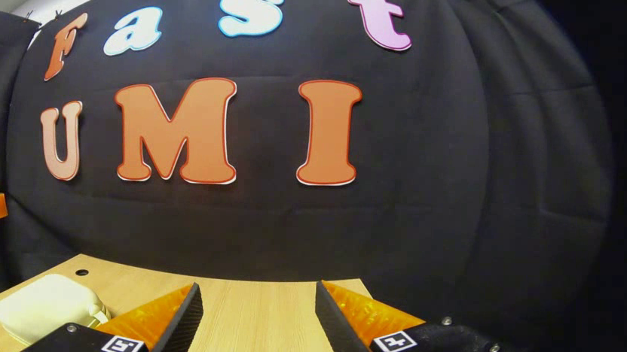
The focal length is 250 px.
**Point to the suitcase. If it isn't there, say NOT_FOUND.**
NOT_FOUND

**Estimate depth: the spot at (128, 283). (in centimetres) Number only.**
53.3

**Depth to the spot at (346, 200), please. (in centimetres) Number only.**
65.6

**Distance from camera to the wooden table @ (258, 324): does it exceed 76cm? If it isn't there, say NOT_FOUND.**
no

